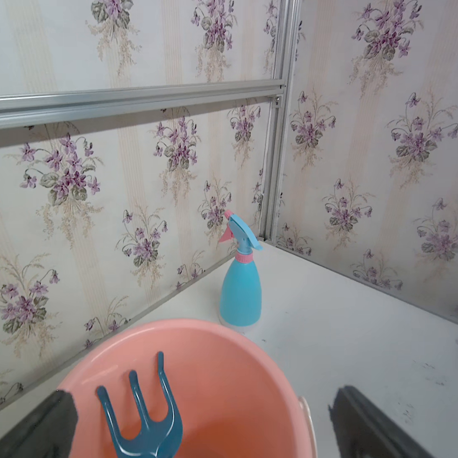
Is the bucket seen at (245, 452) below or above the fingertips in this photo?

below

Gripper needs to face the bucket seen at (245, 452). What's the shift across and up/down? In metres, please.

0.045 m right, then 0.254 m down

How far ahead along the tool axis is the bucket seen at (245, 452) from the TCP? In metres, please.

0.120 m

